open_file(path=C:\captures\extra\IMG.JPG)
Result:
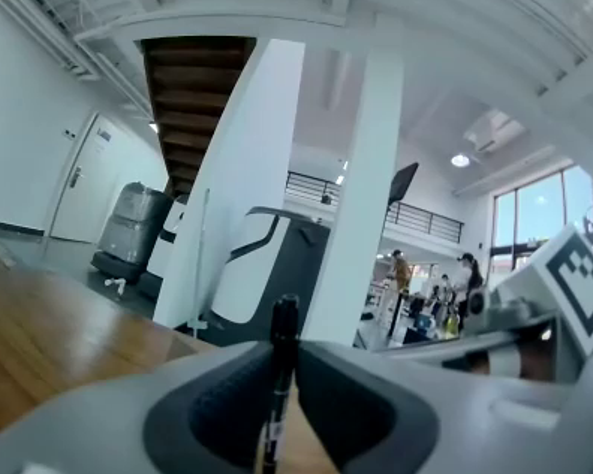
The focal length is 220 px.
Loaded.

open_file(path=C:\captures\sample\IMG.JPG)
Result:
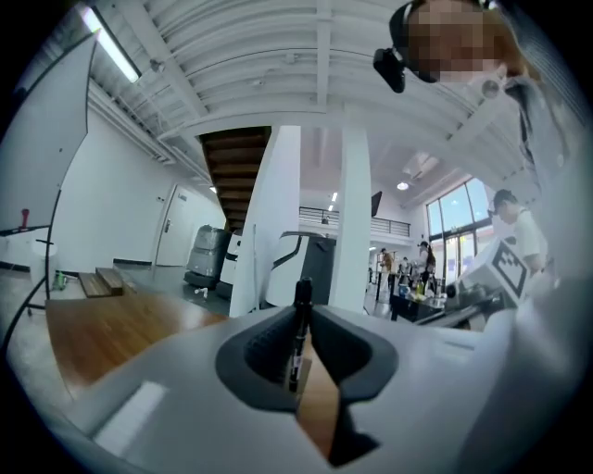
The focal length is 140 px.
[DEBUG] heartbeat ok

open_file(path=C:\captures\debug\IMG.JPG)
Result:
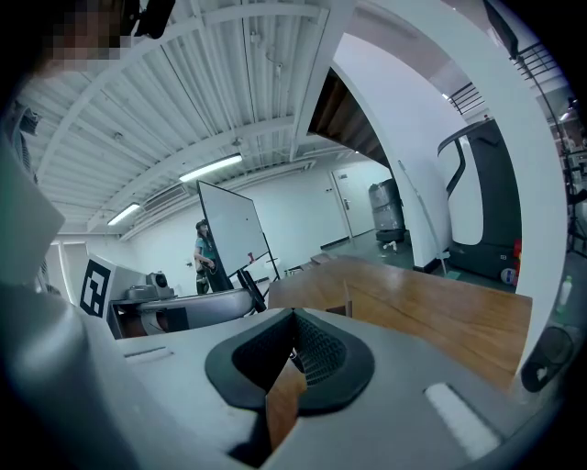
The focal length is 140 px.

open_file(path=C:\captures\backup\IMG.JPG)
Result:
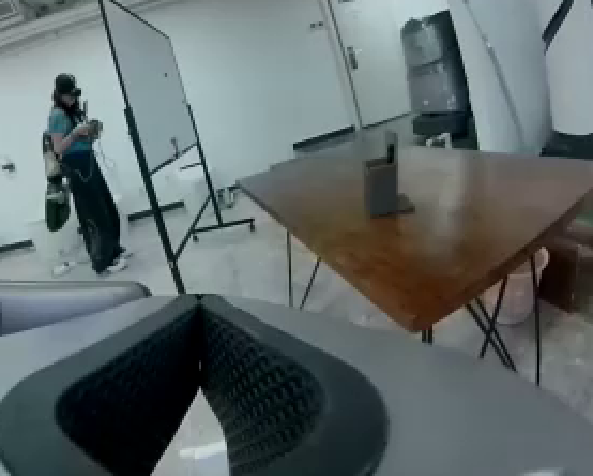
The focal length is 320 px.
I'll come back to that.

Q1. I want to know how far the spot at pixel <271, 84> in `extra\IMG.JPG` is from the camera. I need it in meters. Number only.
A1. 1.76

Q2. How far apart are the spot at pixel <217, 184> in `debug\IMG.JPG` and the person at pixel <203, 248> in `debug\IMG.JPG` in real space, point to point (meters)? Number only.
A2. 2.02

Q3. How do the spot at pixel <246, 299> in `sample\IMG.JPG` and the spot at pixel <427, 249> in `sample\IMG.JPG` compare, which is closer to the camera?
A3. spot at pixel <246, 299> in `sample\IMG.JPG`

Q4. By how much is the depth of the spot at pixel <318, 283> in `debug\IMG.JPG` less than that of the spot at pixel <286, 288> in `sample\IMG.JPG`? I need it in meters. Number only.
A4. 0.61

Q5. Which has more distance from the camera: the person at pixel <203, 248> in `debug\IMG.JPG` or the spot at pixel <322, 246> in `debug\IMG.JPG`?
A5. spot at pixel <322, 246> in `debug\IMG.JPG`

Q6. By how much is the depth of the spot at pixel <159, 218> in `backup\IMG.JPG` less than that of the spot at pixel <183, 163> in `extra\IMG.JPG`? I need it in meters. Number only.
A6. 1.14

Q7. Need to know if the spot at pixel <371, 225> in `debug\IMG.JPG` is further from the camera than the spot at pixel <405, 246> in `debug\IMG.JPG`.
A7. Yes.

